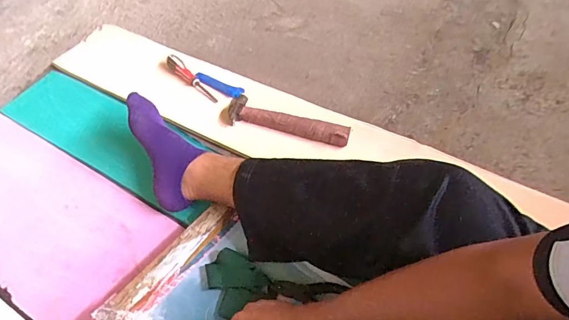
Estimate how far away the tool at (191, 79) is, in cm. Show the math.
Edge pixels: (166, 57), (216, 102)
True size parallel to the image plane ≈ 14.7 cm
Size in the image = sqrt((216 - 166)^2 + (102 - 57)^2) = 67 px
Focal length ≈ 400 px
Depth = focal length * true size / size in the image = 400 * 14.7 / 67 = 87.8 cm
